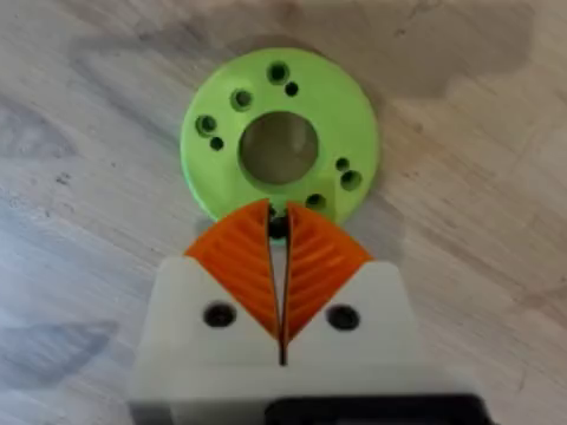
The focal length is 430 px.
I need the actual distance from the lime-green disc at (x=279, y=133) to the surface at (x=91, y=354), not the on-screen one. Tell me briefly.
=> Around 0.168 meters, point to point.
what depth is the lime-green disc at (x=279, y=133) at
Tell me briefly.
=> 0.203 meters, roughly.
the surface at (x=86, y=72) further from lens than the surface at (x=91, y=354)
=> No
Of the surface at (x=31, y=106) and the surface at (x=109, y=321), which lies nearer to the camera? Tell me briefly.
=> Going with the surface at (x=31, y=106).
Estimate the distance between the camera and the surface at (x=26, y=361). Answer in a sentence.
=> Its depth is about 0.247 meters.
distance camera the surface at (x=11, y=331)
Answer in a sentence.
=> It's about 0.239 meters away.
